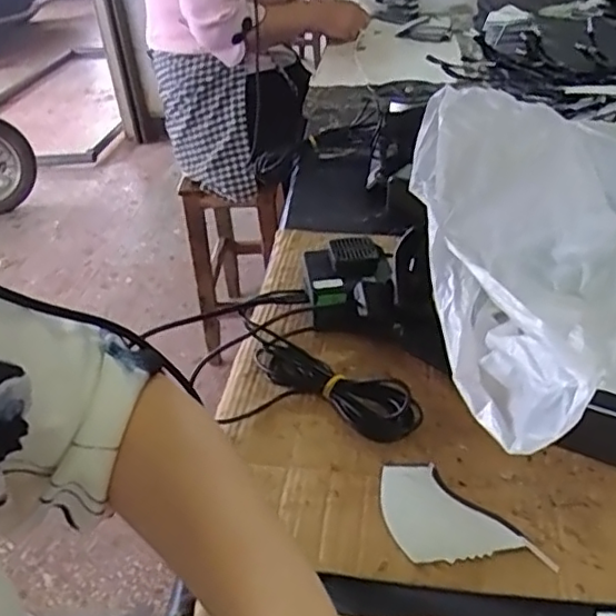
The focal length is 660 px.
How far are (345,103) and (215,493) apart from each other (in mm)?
827

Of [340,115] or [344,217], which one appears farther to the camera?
[340,115]

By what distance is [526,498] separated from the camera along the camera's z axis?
1.450ft

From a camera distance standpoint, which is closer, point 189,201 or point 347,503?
point 347,503

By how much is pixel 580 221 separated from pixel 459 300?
9.9cm

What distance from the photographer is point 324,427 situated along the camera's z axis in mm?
503

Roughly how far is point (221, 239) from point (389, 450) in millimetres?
1322

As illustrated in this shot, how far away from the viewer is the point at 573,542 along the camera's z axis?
412mm

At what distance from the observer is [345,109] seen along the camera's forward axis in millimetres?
1015

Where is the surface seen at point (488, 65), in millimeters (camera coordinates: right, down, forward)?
(304, -408, 1110)

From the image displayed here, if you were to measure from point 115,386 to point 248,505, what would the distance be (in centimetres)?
10.1

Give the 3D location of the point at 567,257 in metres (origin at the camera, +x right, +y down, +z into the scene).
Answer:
(0.165, -0.032, 0.420)

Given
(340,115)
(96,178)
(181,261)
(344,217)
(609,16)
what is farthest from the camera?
(96,178)

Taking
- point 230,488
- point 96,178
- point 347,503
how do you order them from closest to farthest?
1. point 230,488
2. point 347,503
3. point 96,178

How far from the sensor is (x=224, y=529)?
0.291 metres

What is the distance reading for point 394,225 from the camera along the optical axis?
29.58 inches

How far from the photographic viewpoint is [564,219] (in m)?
0.442

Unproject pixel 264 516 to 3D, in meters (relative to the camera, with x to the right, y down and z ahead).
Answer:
(-0.020, 0.095, 0.302)

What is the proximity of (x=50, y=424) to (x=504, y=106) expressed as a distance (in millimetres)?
376

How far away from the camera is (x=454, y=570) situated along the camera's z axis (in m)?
0.399

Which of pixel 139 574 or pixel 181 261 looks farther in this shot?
pixel 181 261

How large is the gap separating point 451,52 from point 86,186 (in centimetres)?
172.1

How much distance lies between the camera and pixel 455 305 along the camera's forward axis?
0.465 metres
